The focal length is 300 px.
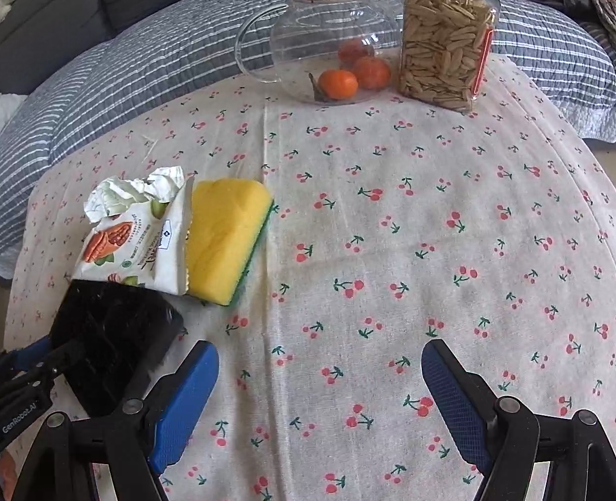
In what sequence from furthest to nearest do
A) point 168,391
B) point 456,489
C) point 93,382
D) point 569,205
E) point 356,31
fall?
point 356,31
point 569,205
point 93,382
point 456,489
point 168,391

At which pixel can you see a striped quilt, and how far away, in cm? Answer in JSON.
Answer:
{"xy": [147, 46], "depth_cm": 36.7}

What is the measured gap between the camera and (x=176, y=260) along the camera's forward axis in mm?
173

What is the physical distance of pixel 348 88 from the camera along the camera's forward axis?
261 millimetres

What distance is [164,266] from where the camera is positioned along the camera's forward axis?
168 millimetres

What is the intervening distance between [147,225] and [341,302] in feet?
0.47

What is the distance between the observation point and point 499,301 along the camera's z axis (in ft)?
0.56

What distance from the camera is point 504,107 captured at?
254 millimetres

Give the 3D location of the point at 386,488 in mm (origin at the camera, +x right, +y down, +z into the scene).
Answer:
(44, 136, 130)

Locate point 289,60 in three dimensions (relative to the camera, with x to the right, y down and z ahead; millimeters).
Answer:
(-20, -188, 258)

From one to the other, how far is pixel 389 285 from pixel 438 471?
0.12m

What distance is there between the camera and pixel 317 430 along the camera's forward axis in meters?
0.15

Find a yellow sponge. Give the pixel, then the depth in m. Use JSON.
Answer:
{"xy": [226, 237], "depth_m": 0.190}

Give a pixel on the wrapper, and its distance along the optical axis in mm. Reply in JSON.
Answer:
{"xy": [132, 247], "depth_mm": 182}

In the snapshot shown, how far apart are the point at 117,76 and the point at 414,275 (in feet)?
1.63

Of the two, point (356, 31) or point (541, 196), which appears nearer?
point (541, 196)

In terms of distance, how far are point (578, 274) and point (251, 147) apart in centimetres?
30.1

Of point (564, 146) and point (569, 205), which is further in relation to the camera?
point (564, 146)

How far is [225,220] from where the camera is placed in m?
0.20

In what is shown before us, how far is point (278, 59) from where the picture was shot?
0.864ft
